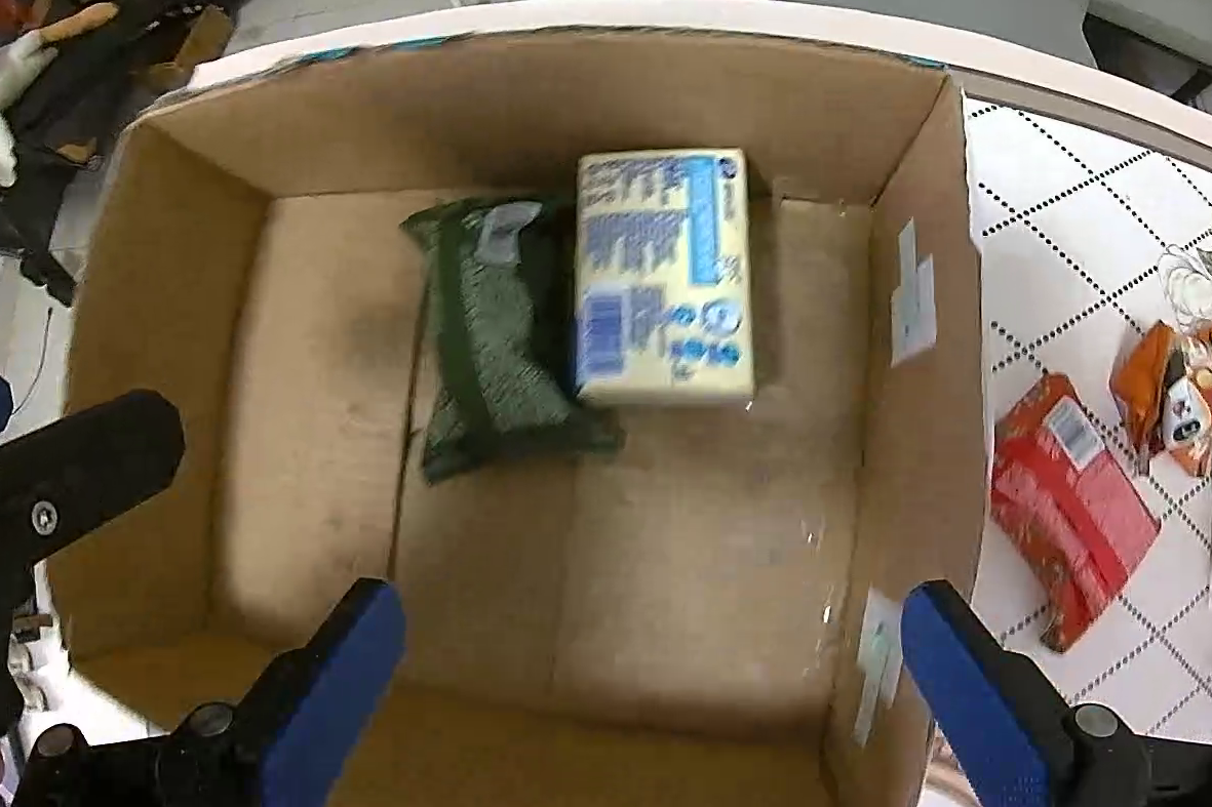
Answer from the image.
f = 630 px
From the viewpoint of someone looking out from the camera, is the orange pack at pixel (1169, 395) on their left or right? -> Right
Would a right-to-left scan of this photo reach the yellow-and-blue tissue pack at pixel (663, 277) before the orange pack at pixel (1169, 395)? -> No
